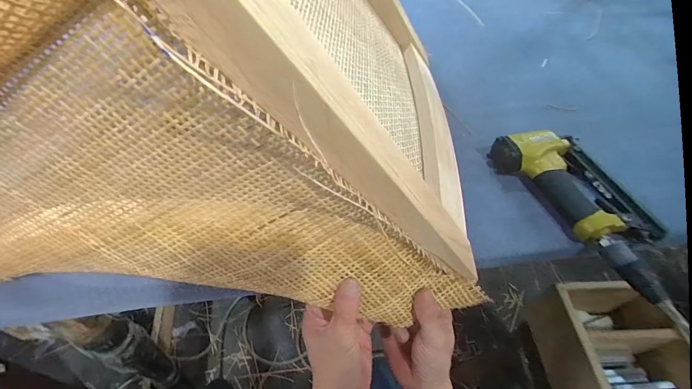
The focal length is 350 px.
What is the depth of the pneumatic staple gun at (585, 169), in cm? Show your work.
Opposite edges: (490, 147), (667, 232)
Physical size ≈ 26.1 cm
Size in pixels = √((667 - 490)² + (232 - 147)²) = 196 px
Distance from the camera = focal length × physical size / size in pixels = 350 × 26.1 / 196 = 46.6 cm
